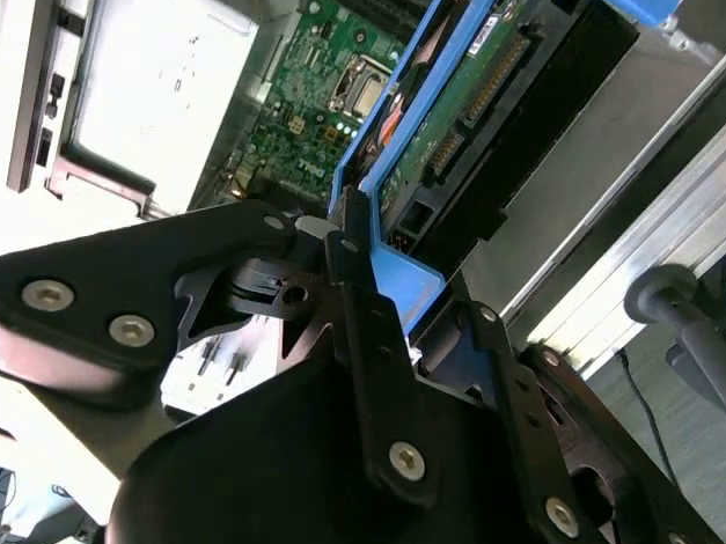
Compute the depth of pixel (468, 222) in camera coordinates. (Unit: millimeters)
134 millimeters
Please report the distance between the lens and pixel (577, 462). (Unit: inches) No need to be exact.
4 inches
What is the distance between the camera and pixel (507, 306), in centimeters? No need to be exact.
34 centimeters
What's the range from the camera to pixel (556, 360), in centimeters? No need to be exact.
12 centimeters
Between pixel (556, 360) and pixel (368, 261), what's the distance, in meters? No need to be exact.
0.06 meters
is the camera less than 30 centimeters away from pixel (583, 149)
no
